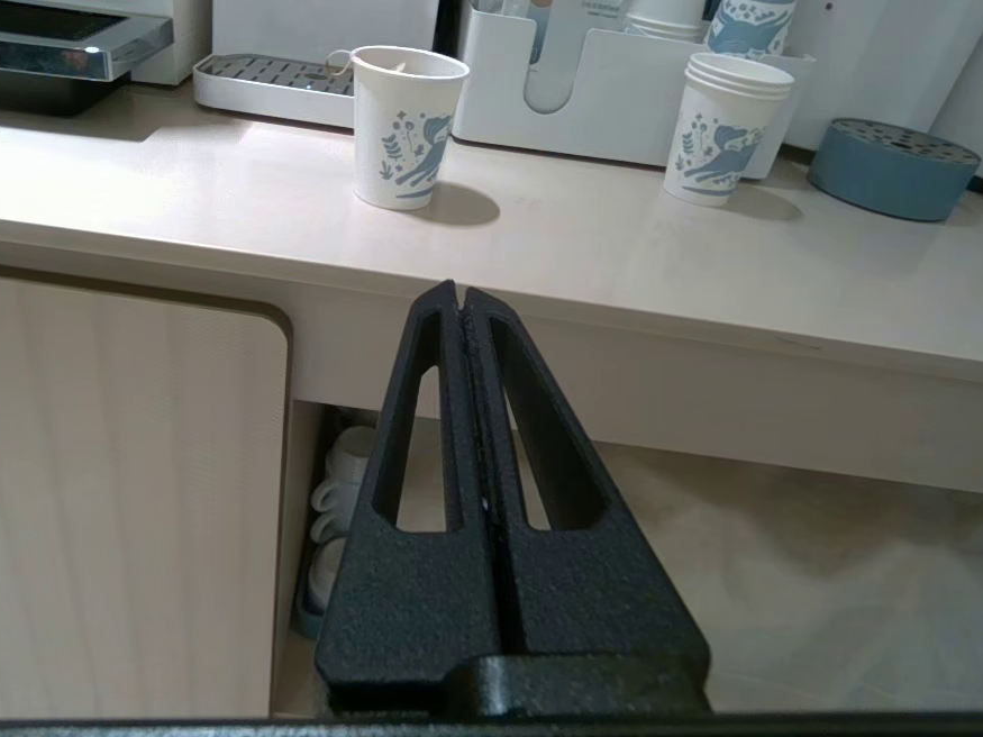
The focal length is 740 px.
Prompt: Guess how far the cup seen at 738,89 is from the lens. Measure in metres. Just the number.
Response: 0.517

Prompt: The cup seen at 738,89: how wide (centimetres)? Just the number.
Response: 6.0

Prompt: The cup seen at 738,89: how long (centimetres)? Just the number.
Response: 11.3

